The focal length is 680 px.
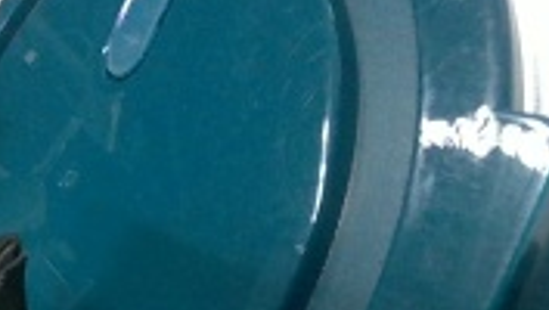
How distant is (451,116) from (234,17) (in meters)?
0.036

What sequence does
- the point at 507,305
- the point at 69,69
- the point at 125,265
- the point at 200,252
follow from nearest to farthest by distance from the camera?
the point at 507,305 → the point at 200,252 → the point at 125,265 → the point at 69,69

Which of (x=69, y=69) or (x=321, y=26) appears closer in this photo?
(x=321, y=26)

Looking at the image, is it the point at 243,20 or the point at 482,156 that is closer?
the point at 482,156

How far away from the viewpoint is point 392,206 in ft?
0.219

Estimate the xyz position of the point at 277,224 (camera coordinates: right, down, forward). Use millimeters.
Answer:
(0, 8, 73)

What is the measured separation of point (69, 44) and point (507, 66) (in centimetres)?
8.7

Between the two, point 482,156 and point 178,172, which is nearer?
point 482,156

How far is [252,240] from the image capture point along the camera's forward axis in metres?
0.075

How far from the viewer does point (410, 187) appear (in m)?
0.066

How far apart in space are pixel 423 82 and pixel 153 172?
4.9cm

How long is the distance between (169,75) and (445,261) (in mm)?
52

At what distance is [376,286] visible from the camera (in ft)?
0.210

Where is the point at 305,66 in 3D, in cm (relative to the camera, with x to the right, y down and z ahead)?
(0.3, -1.0, 7.9)

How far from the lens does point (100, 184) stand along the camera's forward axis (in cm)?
11.2

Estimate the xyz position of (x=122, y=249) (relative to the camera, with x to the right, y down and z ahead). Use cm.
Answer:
(-2.4, 1.5, 10.2)

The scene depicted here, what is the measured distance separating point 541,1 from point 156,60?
0.299 feet

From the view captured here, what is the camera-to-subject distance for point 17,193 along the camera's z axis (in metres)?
0.130

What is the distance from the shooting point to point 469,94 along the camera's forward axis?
2.58 inches

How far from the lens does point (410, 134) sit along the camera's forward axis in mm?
68

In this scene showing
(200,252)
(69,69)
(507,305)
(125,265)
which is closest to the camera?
(507,305)

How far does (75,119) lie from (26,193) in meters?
0.018

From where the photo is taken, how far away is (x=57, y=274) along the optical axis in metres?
0.109
